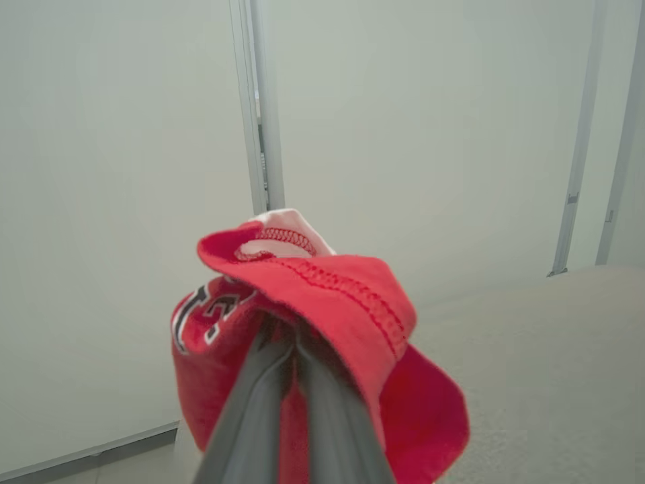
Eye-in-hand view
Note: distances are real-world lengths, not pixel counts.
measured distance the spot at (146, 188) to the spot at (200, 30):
30.6 cm
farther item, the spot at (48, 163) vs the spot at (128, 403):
The spot at (128, 403)
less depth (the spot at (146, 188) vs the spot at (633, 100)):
The spot at (146, 188)
